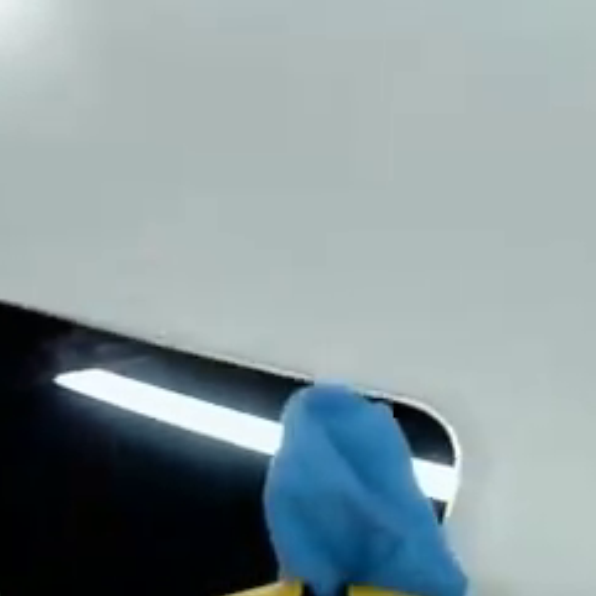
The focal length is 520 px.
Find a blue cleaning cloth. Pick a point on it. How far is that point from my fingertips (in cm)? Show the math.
Where the fingertips would meet: at (343, 563), depth ~ 12.8 cm
Blue cleaning cloth: at (349, 513), depth ~ 11.2 cm
Forward = object depth - fingertip depth = 11.2 - 12.8 = -1.6 cm
Right of the fingertips ~ 0.0 cm
Down from the fingertips ~ -1.9 cm
Distance = sqrt(forward**2 + right**2 + down**2) = sqrt((-1.6)**2 + 0.0**2 + (-1.9)**2) = 2.5 cm
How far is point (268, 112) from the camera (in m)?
0.22
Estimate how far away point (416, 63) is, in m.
0.21
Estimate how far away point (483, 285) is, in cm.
16.1
